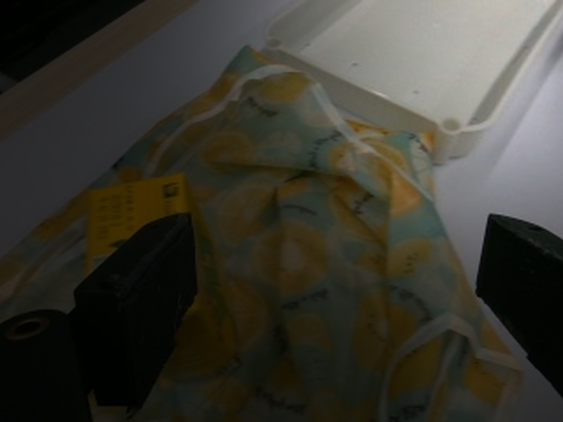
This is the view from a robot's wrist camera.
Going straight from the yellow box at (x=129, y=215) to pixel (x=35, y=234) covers 13 centimetres.
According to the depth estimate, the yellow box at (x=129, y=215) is 16 centimetres from the camera.
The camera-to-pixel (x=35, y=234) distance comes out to 25 centimetres.
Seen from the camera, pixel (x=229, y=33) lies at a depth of 40 centimetres.
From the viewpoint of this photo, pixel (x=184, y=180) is 17 centimetres away.
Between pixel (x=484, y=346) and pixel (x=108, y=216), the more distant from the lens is pixel (x=484, y=346).
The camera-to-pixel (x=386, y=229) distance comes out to 22 centimetres.
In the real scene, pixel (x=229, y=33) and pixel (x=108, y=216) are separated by 30 centimetres, point to point.
